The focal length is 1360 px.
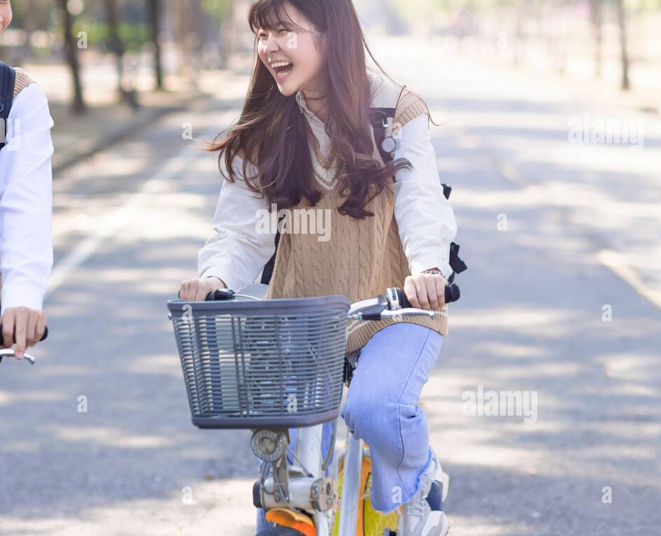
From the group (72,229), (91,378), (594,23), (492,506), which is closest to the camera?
(492,506)

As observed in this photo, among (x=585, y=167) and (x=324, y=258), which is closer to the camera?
(x=324, y=258)

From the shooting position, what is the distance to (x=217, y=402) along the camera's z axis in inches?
113

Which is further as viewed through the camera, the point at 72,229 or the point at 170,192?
the point at 170,192

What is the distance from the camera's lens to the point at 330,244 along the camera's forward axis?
3.49 m

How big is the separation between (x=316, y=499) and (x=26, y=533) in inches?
83.0

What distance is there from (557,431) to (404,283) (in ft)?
11.0

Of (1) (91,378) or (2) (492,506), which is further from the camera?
(1) (91,378)

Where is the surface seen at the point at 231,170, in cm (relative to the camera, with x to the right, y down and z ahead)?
(-26, -25, 354)

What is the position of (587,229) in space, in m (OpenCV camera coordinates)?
(2.49, -0.37, 13.29)

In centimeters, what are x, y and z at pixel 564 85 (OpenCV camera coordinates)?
(785, -613, 4602)

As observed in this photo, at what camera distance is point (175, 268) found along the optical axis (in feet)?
35.7

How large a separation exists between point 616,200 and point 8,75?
12.9 metres

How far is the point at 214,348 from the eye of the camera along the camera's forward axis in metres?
2.85

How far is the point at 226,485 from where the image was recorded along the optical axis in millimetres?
5659

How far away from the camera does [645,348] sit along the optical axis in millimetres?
8247

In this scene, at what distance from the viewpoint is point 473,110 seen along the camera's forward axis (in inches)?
1271

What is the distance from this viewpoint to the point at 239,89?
4111 centimetres

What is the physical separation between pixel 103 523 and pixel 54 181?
12.7 metres

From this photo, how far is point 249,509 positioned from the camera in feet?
17.6

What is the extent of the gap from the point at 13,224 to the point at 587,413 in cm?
427

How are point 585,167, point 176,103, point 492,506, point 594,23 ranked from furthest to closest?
point 594,23
point 176,103
point 585,167
point 492,506

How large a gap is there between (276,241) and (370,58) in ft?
1.90
